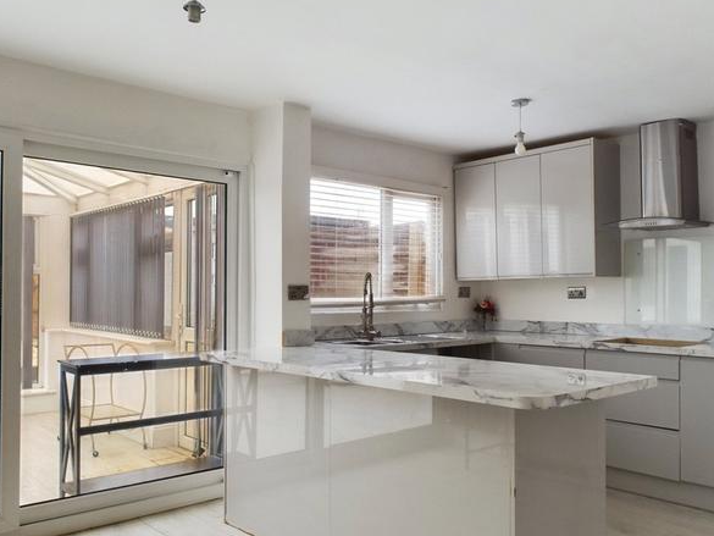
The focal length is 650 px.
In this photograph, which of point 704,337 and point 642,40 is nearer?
point 642,40

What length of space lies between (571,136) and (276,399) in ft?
10.3

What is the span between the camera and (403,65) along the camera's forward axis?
342 cm

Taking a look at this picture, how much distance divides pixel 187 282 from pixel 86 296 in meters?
0.64

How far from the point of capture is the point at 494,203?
210 inches

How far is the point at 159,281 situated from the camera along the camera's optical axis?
4106 millimetres

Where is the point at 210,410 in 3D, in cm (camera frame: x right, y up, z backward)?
(-95, -93, -429)

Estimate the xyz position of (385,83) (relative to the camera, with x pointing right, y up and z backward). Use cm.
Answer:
(17, 107, -374)

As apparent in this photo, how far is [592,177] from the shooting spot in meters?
4.66

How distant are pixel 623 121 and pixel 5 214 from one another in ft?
12.8

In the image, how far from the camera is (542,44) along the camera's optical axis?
122 inches

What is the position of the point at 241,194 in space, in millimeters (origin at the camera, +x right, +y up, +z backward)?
(-776, 495, -4407)

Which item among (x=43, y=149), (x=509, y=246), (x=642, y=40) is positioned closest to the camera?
(x=642, y=40)

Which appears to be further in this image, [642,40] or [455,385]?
[642,40]

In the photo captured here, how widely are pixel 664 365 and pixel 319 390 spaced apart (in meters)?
2.33

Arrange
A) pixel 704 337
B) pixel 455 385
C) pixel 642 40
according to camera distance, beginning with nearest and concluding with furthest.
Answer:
pixel 455 385, pixel 642 40, pixel 704 337

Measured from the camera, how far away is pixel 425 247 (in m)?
5.48

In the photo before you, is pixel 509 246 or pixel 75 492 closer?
pixel 75 492

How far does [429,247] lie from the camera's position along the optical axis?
217 inches

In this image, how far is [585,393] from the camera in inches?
81.4

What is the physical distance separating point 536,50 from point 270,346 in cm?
232

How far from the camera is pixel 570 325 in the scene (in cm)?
518

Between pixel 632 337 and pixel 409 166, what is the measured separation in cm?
217
